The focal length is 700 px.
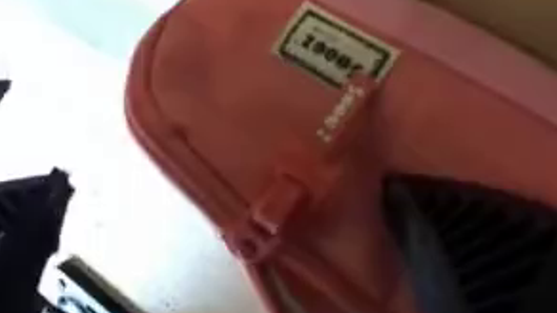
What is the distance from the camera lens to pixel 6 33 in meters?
0.421

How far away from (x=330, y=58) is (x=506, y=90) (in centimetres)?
5.2

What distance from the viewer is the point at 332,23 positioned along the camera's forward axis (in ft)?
0.726

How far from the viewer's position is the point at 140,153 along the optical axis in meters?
0.395

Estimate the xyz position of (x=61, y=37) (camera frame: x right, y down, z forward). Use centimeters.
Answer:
(-12.4, -6.8, 38.7)

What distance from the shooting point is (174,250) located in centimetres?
42.1

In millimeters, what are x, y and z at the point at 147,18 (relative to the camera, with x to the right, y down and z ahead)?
(-64, -68, 336)

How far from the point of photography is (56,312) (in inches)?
20.60

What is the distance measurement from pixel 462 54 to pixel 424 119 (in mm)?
25

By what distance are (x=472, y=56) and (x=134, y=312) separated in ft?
1.138

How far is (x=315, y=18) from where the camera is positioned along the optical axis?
0.730 feet

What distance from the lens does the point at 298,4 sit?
22.5 cm

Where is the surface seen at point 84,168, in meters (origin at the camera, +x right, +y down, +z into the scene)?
(-0.125, 0.008, 0.440)

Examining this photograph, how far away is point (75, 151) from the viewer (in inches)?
17.20

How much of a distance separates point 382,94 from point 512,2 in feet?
0.183

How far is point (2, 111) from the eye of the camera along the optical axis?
47.2 centimetres
